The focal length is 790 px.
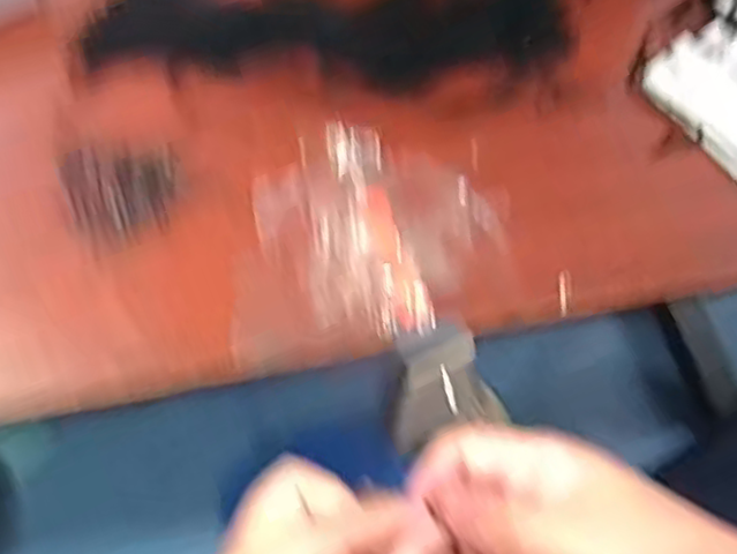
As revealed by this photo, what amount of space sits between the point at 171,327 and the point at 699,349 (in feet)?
3.095

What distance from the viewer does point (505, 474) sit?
31.7cm

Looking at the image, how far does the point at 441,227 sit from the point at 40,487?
0.838 meters

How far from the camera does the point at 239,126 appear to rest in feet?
1.332

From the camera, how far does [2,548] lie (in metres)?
0.997

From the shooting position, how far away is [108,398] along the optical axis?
35.3 cm

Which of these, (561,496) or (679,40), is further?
(679,40)

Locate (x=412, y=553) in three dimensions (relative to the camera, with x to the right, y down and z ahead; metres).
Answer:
(0.016, 0.096, 0.290)

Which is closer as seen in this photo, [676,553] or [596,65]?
[676,553]

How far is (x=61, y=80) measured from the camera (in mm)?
426

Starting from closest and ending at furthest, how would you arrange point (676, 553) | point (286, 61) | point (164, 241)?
point (676, 553) → point (164, 241) → point (286, 61)

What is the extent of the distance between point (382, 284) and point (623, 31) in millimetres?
223

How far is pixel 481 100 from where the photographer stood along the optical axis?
1.394ft

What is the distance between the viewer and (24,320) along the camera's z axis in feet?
1.183

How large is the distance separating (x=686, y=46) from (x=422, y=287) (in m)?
0.213

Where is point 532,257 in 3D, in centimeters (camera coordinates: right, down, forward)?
(8.0, -1.1, 38.1)

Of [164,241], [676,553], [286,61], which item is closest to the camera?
[676,553]

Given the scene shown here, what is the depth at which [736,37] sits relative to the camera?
421mm

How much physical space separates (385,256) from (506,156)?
91 mm

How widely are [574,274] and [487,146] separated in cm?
8.3

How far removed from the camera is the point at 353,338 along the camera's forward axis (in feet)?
1.165

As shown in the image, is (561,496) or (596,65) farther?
(596,65)

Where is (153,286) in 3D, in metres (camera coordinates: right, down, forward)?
(-0.098, 0.003, 0.368)
